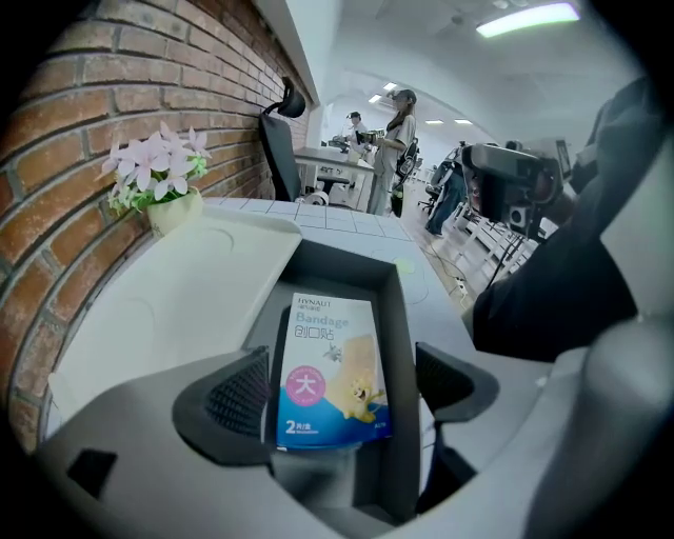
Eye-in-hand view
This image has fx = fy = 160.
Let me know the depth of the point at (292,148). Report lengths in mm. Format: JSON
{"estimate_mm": 860}
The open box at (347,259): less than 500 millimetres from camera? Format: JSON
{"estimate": true}
